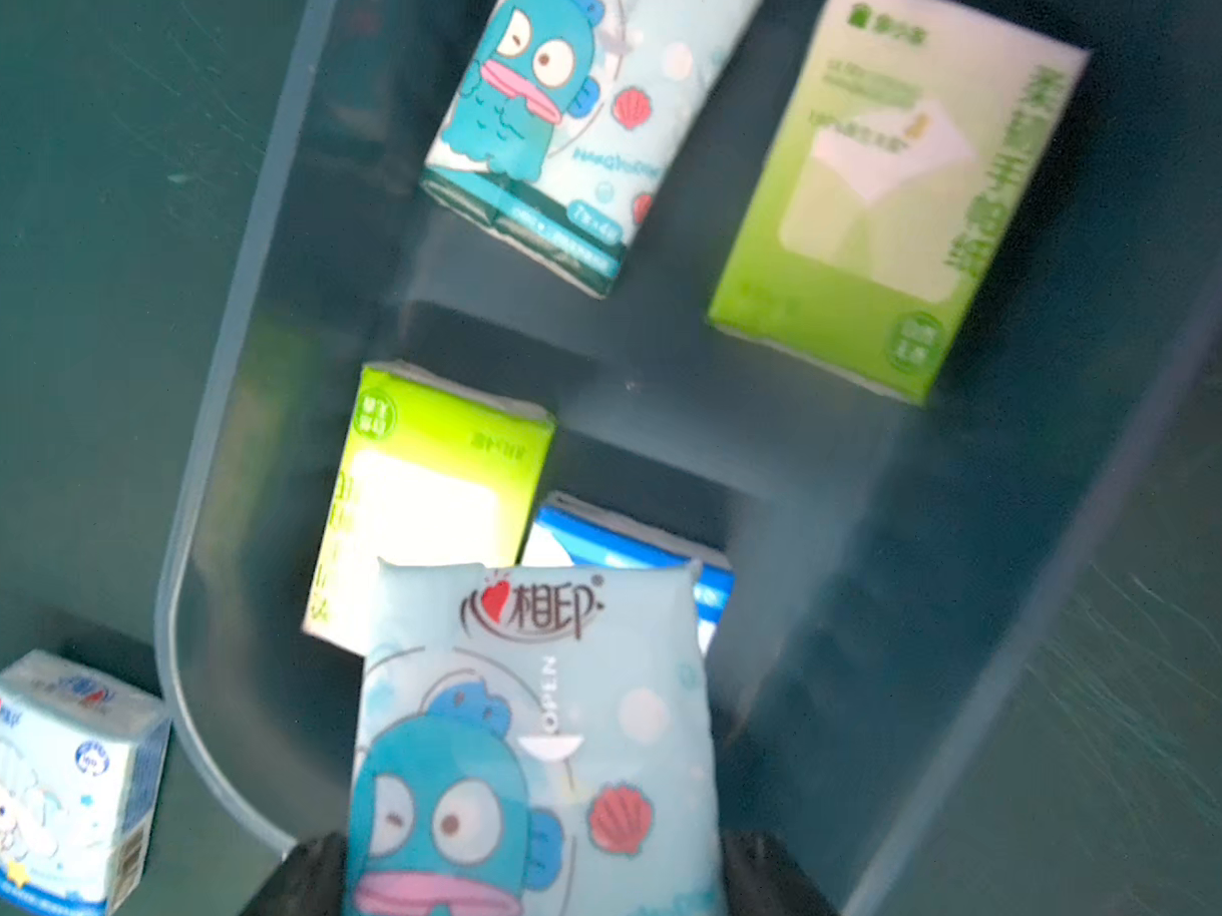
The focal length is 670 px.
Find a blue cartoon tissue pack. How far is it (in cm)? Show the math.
Position in the image: (625, 12)
Edge pixels: (486, 28), (686, 132)
Span in pixels = sqrt((686 - 486)^2 + (132 - 28)^2) = 225 px
Real span: about 5.1 cm
Distance = focal length * real span / span in pixels = 670 * 5.1 / 225 = 15.2 cm
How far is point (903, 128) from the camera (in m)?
0.148
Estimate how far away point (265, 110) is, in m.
0.193
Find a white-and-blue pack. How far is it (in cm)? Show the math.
Position in the image: (537, 905)
Edge pixels: (349, 847), (719, 847)
Span in pixels = 719 - 349 = 370 px
Real span: about 4.8 cm
Distance = focal length * real span / span in pixels = 670 * 4.8 / 370 = 8.7 cm
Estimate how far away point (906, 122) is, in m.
0.148
